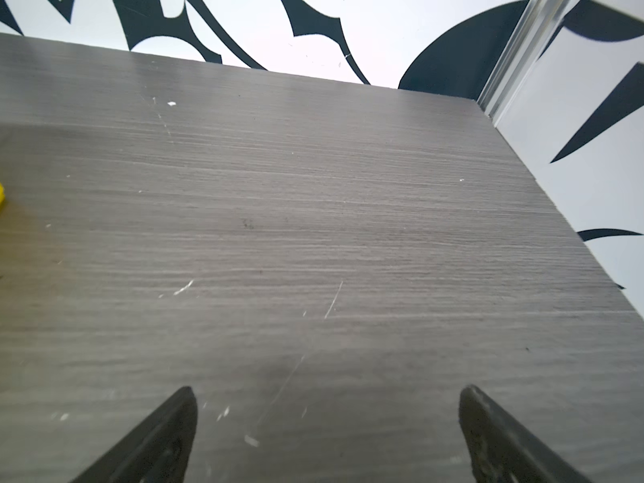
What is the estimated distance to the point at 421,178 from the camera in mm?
273

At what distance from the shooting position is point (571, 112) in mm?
308

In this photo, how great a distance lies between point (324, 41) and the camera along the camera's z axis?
1.225ft

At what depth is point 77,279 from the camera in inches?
6.62

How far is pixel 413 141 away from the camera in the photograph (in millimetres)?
318

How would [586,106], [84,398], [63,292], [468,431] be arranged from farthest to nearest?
[586,106] → [63,292] → [84,398] → [468,431]

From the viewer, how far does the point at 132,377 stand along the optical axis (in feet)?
0.458

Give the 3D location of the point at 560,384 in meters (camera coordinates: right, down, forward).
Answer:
(0.149, 0.083, 0.160)

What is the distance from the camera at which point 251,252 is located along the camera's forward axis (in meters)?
0.191

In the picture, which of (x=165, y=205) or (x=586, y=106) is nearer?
(x=165, y=205)

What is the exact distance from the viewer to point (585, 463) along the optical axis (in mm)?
135

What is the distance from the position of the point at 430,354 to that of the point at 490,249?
116mm

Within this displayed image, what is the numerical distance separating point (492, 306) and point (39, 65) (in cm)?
52.1

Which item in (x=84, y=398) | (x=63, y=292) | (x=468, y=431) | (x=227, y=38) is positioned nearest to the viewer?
(x=468, y=431)

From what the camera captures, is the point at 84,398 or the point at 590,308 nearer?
the point at 84,398

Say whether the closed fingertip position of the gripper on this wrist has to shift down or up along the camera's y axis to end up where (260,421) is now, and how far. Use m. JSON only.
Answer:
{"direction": "down", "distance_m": 0.031}

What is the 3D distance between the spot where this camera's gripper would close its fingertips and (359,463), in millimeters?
58

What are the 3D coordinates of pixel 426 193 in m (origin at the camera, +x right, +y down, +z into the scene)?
(0.102, -0.044, 0.259)

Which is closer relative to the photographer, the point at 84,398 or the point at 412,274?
the point at 84,398

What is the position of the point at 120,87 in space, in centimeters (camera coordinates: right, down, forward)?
(-22.4, -16.2, 31.5)

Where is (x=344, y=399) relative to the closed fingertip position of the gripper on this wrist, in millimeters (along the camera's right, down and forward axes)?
(8, 28, 47)

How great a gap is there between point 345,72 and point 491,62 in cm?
22.2

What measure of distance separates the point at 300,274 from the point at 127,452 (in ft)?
0.406

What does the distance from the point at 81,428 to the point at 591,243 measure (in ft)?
1.460

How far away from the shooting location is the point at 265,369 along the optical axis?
0.147 metres

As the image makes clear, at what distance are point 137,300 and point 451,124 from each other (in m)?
0.388

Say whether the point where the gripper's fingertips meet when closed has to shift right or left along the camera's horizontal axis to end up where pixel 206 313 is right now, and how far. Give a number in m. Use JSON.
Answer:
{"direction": "left", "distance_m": 0.071}
